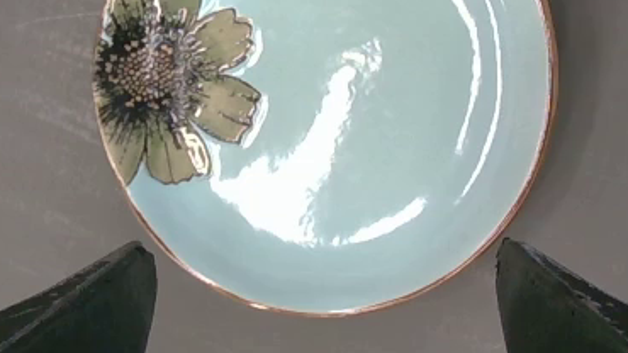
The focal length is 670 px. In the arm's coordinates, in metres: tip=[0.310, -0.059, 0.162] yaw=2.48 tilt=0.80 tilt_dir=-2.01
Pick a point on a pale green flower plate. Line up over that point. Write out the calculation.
Pale green flower plate: pixel (325, 85)
Where the gripper would land: (398, 184)
Offset right in the image ≈ -0.033 m
Offset up in the image ≈ 0.042 m
Image right, in the arm's axes = (cos(yaw), sin(yaw)) = (cos(2.48), sin(2.48)) = (-0.789, 0.614)
Image up, in the arm's axes = (-sin(yaw), cos(yaw)) = (-0.614, -0.789)
Move = offset right × image right + offset up × image up = -0.033 × (-0.789, 0.614) + 0.042 × (-0.614, -0.789) = (0.000, -0.053) m
New position = tip + move = (0.310, -0.059) + (0.000, -0.053) = (0.310, -0.112) m
Length of the move = √(0.000² + (-0.053)²) = 0.053 m
Lined up before moving (within 0.02 m)? 0.053 ≥ 0.02, so no
